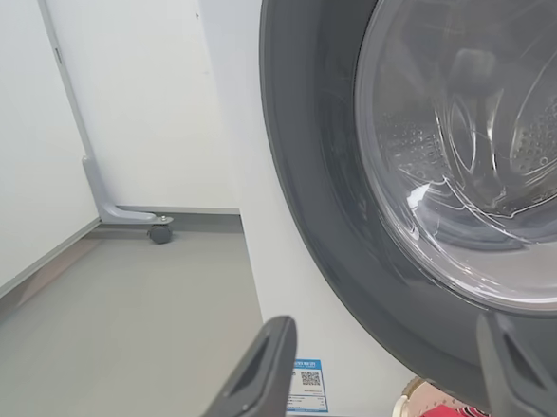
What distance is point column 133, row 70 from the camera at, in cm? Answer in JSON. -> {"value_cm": 101}
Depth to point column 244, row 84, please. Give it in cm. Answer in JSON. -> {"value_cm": 40}
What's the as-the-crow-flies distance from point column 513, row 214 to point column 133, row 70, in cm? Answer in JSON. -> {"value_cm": 83}
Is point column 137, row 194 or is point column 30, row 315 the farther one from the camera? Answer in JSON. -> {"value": "point column 137, row 194"}
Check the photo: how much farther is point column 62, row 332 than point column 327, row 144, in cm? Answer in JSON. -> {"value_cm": 49}
